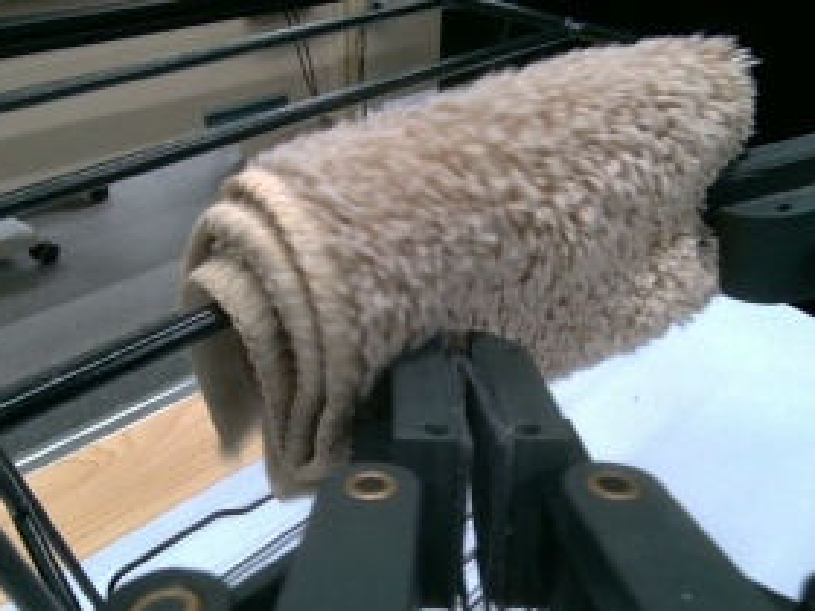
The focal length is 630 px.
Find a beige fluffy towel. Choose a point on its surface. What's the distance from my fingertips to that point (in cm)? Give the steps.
Where the fingertips would meet: pixel (444, 391), depth ≈ 11.4 cm
Beige fluffy towel: pixel (490, 210), depth ≈ 11.3 cm
Forward = object depth - fingertip depth = 11.3 - 11.4 = -0.1 cm
Right of the fingertips ≈ 0.8 cm
Down from the fingertips ≈ -3.2 cm
Straight-line distance = √(forward² + right² + down²) = √((-0.1)² + 0.8² + (-3.2)²) = 3.3 cm
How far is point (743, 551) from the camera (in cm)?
35.8
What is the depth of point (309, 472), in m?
0.099
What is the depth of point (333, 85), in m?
1.481
